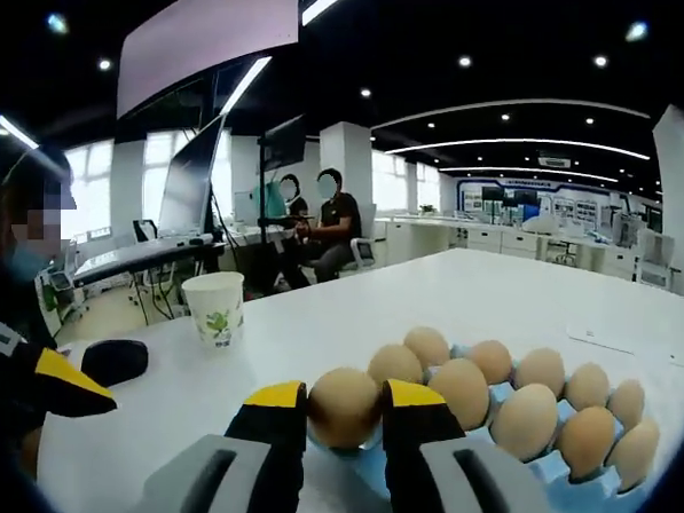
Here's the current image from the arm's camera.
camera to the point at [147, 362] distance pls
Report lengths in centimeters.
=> That's 18.1 cm.
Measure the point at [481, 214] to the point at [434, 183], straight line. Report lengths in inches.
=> Close to 57.6 in.
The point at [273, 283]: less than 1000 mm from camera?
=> nope
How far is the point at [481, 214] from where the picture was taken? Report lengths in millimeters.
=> That's 5075 mm.
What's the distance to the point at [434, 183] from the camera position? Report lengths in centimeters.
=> That's 577.1 cm.
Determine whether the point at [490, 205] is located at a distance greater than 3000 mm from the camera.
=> yep
